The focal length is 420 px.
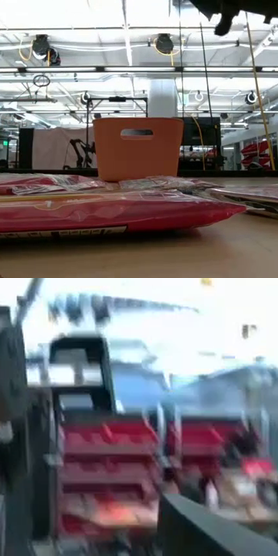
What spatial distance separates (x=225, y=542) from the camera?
0.266 ft

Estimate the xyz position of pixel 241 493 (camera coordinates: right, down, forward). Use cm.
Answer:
(82.5, 64.8, 380.3)

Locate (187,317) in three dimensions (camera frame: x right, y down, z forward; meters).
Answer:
(0.493, -1.083, 4.909)

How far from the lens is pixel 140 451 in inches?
172.98

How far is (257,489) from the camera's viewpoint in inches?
152.78

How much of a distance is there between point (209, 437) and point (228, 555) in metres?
4.69

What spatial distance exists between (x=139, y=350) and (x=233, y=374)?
1.08m

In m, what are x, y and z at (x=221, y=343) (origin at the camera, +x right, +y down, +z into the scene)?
(0.862, -0.803, 5.020)

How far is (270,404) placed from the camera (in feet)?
16.73

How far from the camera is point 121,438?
445.8cm

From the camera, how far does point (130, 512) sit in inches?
130.85

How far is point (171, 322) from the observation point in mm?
4859

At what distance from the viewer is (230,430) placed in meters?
4.75

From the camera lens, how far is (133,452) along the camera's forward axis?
4.37 m
